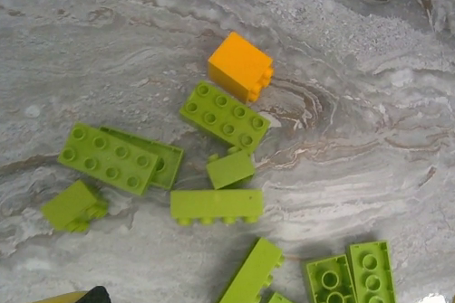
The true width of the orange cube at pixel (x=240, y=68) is 4.7 cm.
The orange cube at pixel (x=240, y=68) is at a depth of 26.6 cm.
